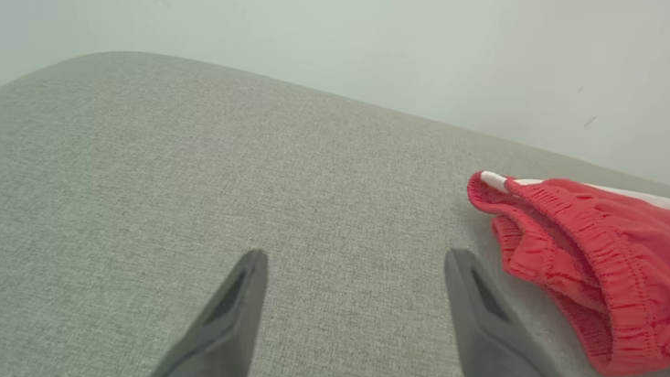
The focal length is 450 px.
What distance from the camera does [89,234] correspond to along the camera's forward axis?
22.4 cm

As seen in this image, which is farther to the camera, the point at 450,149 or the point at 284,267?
the point at 450,149

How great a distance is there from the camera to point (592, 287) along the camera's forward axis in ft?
0.666

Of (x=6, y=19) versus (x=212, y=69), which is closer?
(x=212, y=69)

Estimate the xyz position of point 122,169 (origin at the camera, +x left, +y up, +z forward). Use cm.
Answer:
(12.7, 1.1, 27.2)

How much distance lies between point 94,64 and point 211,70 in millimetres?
102

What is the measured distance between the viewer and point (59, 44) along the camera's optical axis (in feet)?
2.145

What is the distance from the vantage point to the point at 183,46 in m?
0.628

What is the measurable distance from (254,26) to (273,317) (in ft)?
1.609

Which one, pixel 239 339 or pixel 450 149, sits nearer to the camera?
pixel 239 339

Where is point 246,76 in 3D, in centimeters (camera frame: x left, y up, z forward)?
(8.3, 10.5, 44.4)

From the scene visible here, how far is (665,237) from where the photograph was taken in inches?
7.86

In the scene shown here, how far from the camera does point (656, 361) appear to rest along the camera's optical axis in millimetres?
179

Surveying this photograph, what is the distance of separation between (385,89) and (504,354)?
22.28 inches

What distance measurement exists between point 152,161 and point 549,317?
0.249 m

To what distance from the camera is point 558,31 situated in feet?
1.809

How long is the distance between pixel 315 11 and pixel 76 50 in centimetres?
34.6

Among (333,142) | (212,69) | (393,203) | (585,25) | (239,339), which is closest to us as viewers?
(239,339)

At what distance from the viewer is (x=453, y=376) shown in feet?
0.602

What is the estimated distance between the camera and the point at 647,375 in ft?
0.654

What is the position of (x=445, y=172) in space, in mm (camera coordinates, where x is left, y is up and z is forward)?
(-83, 12, 331)

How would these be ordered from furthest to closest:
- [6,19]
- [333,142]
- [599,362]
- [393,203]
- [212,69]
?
[6,19] → [212,69] → [333,142] → [393,203] → [599,362]

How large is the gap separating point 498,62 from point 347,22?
0.645 ft
